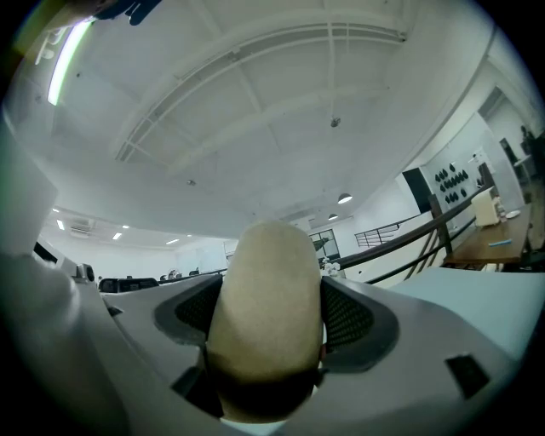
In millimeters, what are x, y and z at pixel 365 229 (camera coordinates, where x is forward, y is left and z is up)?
(5338, -4368, -624)

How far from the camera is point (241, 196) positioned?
432.5 cm

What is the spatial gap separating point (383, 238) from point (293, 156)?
14.746 ft

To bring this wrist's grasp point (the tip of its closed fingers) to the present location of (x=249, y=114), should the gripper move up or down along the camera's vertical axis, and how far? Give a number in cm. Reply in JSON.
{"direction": "up", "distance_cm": 186.7}

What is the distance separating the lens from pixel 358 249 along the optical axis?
6.177m

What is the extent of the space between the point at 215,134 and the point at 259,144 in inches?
36.76

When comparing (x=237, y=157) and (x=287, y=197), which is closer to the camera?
(x=237, y=157)

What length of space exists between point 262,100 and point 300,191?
11.255 ft

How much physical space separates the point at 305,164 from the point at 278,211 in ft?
9.689

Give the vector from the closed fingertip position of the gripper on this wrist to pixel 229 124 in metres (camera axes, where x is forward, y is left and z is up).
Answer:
(1.913, 0.806, 1.746)

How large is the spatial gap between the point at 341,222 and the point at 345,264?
6.925m

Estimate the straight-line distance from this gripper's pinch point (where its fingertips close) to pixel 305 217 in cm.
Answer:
653.6

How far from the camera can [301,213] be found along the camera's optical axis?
21.590ft

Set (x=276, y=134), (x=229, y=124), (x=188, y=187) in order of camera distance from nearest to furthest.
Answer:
(x=229, y=124), (x=276, y=134), (x=188, y=187)

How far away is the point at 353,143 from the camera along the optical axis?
2.865 metres

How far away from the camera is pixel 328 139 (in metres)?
2.728

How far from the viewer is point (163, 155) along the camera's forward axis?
206.1 cm

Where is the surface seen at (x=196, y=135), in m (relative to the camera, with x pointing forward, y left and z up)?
(1.999, 1.466, 1.531)

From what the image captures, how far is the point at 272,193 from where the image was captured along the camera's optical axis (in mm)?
4606

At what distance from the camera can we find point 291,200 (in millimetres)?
5328

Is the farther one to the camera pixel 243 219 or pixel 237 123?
pixel 243 219

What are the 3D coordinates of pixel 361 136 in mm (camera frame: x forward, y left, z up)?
(2643, -2278, 2067)

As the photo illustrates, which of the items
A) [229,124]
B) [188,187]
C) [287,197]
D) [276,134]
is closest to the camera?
[229,124]

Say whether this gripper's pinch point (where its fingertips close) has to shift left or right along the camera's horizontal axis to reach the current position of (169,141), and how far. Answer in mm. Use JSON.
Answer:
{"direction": "left", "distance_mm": 1992}

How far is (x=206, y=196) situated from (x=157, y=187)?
1.441m

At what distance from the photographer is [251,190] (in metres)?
4.148
